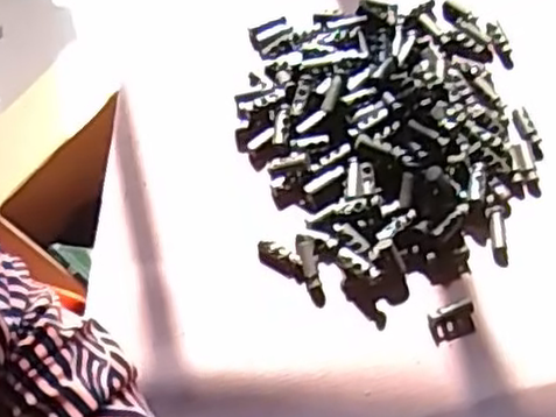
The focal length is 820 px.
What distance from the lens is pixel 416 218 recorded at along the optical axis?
442 millimetres

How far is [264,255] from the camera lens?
442 millimetres

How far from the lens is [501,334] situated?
0.435 metres

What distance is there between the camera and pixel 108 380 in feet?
1.143

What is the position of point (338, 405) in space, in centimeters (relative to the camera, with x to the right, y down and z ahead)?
(3.0, 9.9, 41.5)

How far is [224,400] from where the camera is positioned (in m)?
0.411

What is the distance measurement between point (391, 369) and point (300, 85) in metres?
0.164

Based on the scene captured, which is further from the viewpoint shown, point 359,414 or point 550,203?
point 550,203

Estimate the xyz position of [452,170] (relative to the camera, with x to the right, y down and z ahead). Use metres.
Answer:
(0.095, -0.021, 0.452)

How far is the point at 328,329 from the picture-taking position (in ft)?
1.412

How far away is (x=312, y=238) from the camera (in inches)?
17.34

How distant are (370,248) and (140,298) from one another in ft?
0.404

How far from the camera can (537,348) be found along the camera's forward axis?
433 millimetres

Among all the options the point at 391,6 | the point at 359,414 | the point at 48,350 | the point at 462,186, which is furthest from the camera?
the point at 391,6

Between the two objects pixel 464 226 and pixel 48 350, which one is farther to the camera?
pixel 464 226

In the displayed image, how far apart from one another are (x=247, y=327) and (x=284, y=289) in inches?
1.13

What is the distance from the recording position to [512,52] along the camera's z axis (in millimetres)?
506

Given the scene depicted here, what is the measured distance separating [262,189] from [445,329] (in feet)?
0.406

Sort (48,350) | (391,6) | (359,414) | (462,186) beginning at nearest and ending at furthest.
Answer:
(48,350) → (359,414) → (462,186) → (391,6)

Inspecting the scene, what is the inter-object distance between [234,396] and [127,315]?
0.226 ft

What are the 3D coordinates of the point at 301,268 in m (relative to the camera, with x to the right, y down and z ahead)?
(0.012, 0.032, 0.438)

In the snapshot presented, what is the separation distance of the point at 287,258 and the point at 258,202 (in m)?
0.039

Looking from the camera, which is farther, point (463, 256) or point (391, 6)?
point (391, 6)
